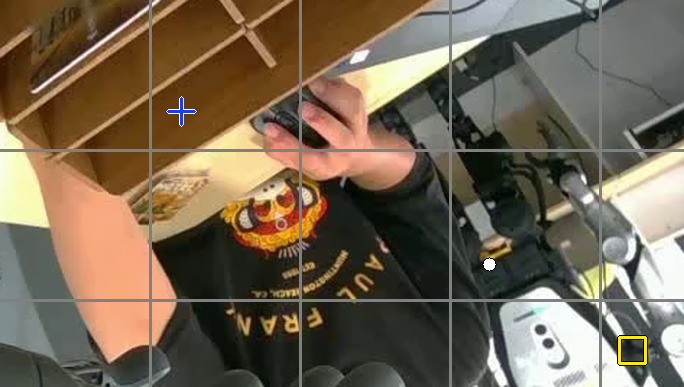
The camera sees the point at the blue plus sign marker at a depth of twenty-five centimetres.
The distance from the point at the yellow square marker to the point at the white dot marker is forty-four centimetres.
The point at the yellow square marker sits one hundred eighty-seven centimetres from the camera.
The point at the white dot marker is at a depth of two hundred three centimetres.
